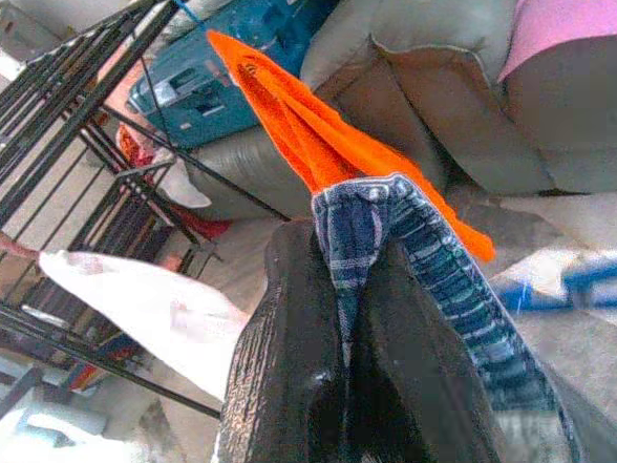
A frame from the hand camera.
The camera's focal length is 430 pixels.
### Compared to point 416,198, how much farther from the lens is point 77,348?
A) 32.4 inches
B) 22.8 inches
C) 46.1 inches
A)

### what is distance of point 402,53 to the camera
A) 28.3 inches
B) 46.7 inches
A)

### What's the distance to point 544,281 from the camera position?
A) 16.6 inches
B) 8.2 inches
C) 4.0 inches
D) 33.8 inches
D)

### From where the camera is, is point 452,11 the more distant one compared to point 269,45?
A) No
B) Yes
A)

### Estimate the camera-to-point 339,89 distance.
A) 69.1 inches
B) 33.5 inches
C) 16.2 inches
B)

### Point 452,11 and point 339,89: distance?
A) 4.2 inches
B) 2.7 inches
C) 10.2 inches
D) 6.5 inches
C)

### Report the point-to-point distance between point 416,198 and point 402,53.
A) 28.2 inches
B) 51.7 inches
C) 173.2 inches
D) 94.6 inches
A)

